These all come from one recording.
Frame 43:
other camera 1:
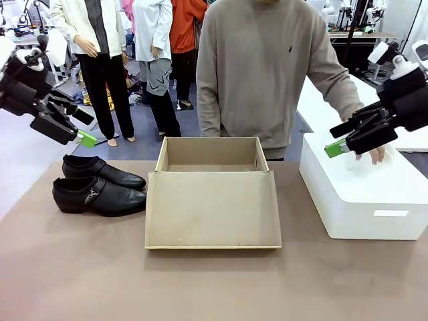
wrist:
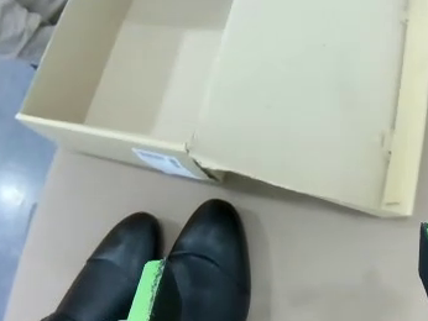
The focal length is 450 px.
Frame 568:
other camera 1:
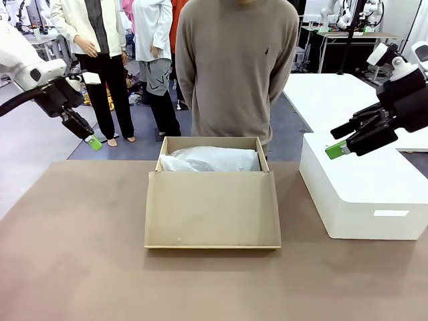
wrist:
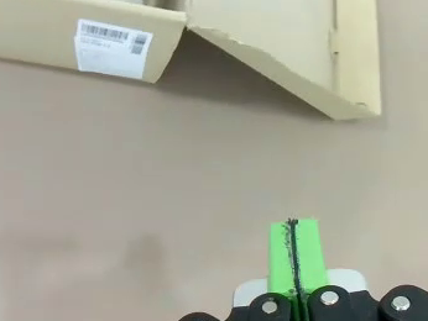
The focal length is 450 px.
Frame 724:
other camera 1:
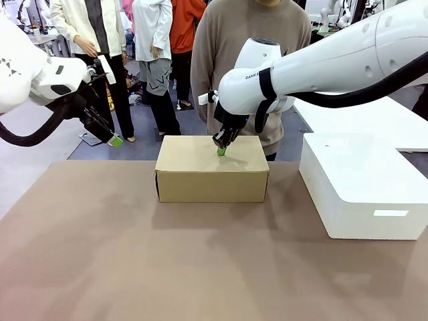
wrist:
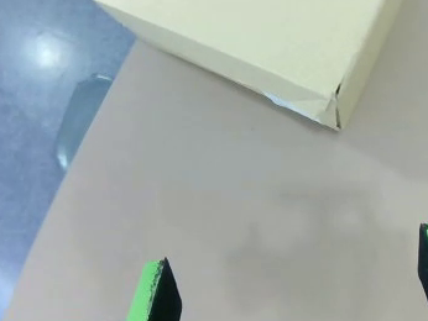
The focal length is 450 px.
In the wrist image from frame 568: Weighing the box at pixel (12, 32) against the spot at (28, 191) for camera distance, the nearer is the box at pixel (12, 32).
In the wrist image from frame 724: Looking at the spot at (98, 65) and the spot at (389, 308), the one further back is the spot at (98, 65).
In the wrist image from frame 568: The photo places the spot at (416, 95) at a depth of 46.3 centimetres.
